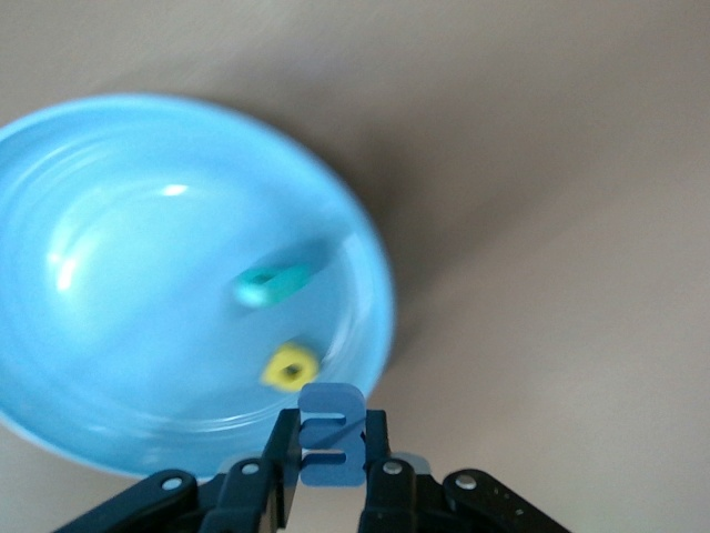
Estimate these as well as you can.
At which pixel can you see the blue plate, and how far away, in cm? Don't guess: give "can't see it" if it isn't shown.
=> [123, 279], 20 cm
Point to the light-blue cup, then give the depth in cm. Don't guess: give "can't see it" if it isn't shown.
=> can't see it
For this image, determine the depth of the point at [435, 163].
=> 20 cm.
